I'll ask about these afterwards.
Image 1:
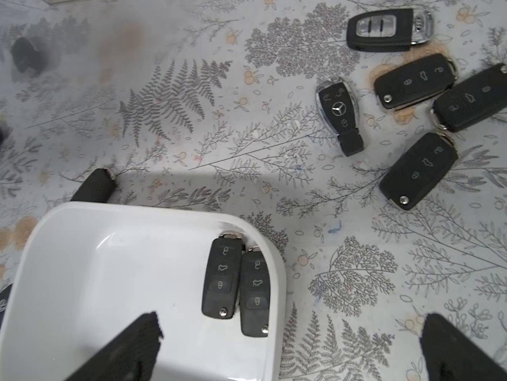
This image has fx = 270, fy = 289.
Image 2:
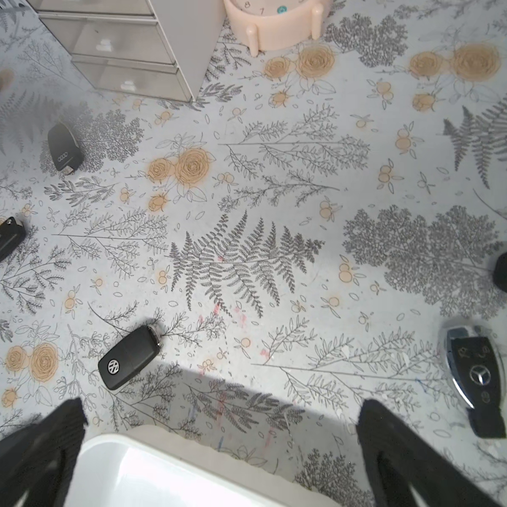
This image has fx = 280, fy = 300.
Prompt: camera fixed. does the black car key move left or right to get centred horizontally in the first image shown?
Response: left

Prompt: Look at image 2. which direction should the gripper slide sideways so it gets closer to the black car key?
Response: left

